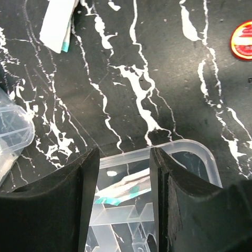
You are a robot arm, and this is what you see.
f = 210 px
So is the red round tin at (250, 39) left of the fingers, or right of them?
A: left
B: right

B

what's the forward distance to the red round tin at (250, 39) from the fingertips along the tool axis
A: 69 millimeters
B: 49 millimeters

B

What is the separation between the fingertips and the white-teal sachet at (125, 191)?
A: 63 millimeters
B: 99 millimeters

A

